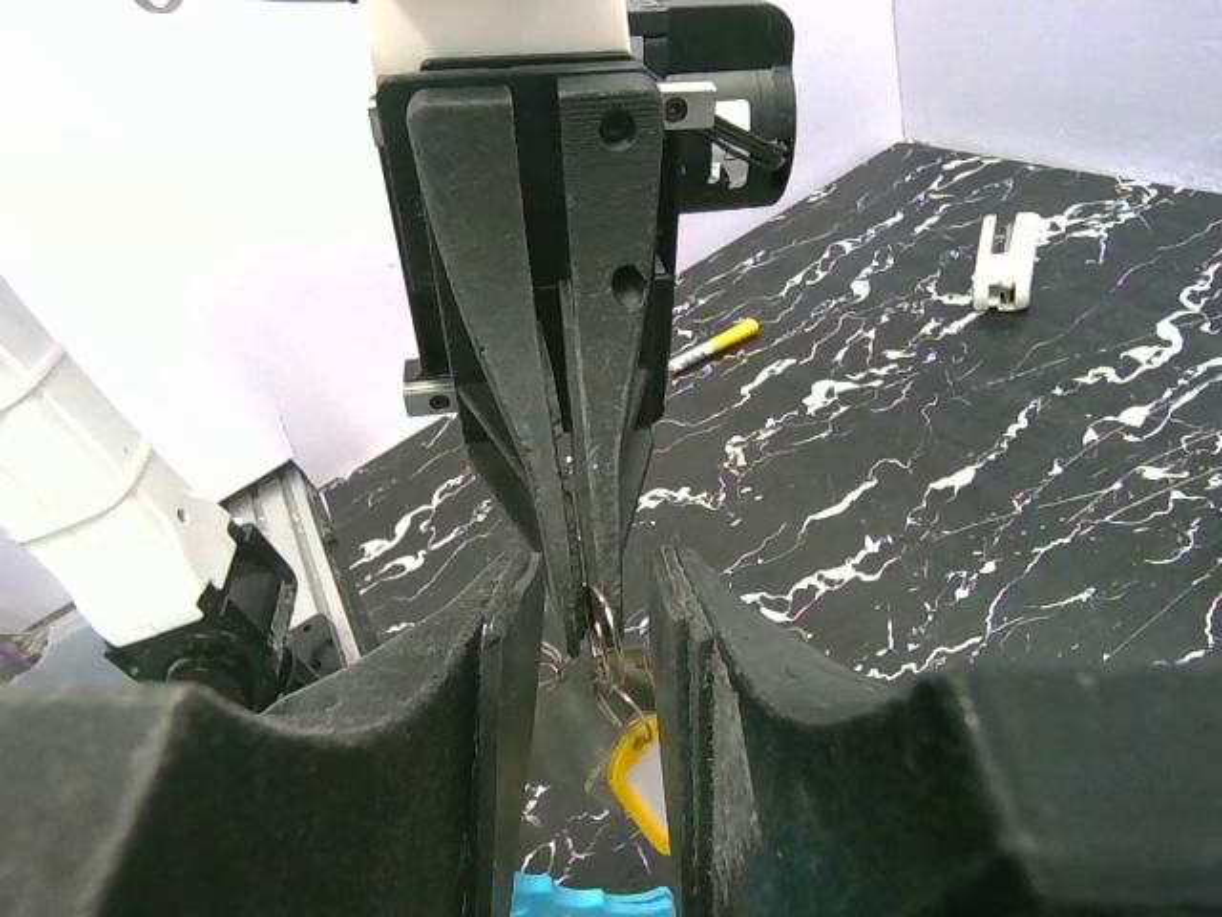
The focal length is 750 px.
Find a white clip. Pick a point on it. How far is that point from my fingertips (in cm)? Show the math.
Where the fingertips would meet: pixel (571, 550), depth ≈ 14.9 cm
White clip: pixel (1003, 272), depth ≈ 53.5 cm
Ahead = object depth − fingertip depth = 53.5 − 14.9 = 38.6 cm
Right of the fingertips ≈ 28.8 cm
Down from the fingertips ≈ -15.5 cm
Distance = √(ahead² + right² + down²) = √(38.6² + 28.8² + (-15.5)²) = 50.6 cm
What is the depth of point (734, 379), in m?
0.590
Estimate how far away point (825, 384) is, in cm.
54.8
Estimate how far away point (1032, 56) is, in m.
0.653
